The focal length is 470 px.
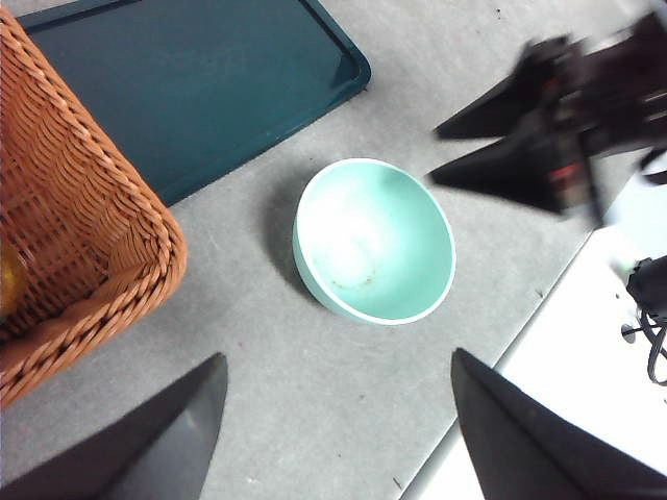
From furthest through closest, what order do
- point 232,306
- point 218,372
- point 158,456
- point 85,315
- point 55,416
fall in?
1. point 232,306
2. point 55,416
3. point 85,315
4. point 218,372
5. point 158,456

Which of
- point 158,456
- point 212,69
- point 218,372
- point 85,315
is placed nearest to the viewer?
point 158,456

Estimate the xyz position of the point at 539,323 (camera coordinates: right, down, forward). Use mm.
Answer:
(176, 65, 423)

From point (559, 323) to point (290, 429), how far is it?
0.268m

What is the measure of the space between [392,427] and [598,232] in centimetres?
32.2

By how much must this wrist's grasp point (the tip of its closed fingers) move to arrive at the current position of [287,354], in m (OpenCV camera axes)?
(-0.038, 0.041, 0.199)

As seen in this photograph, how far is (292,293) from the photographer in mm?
340

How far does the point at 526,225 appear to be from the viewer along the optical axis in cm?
46.4

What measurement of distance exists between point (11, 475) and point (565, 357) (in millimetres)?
408

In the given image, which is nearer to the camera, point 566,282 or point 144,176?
point 144,176

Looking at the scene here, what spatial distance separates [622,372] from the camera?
442 mm

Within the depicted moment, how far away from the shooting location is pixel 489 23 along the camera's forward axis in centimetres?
56.2

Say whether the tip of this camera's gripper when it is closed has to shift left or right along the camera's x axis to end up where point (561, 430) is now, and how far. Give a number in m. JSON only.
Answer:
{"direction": "right", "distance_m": 0.037}

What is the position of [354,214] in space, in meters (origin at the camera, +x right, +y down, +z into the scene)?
(0.011, -0.030, 0.387)

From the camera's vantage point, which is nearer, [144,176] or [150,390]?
[150,390]

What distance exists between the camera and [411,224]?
14.62 inches

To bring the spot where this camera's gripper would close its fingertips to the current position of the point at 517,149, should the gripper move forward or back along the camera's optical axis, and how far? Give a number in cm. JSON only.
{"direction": "forward", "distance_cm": 14.2}

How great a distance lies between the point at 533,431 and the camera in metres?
0.081

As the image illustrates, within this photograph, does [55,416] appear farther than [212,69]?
No

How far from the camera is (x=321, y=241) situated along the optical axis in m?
0.365

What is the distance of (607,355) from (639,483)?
0.430 m

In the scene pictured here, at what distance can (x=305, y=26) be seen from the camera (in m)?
0.435

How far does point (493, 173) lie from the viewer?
0.278 metres

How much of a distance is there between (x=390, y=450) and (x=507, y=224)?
24.1 cm

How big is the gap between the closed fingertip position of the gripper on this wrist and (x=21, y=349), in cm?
18.5

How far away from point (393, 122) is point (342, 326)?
0.205 metres

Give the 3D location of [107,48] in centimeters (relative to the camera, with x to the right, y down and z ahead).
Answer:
(-16.9, -14.7, 34.5)
